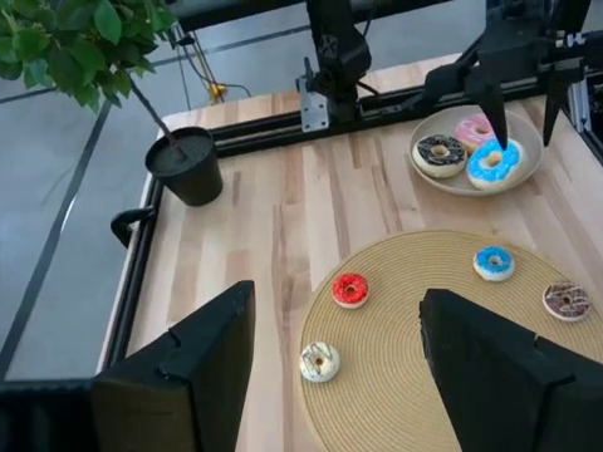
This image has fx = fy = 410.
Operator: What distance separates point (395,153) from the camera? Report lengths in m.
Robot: 0.71 m
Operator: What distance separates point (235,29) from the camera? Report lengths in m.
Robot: 3.13 m
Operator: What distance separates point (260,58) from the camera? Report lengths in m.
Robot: 2.79 m
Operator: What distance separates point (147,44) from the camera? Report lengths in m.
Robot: 0.48 m
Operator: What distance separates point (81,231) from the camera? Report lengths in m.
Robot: 2.06 m
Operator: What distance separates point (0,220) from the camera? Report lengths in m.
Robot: 2.27 m
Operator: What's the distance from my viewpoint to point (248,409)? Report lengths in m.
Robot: 0.49 m
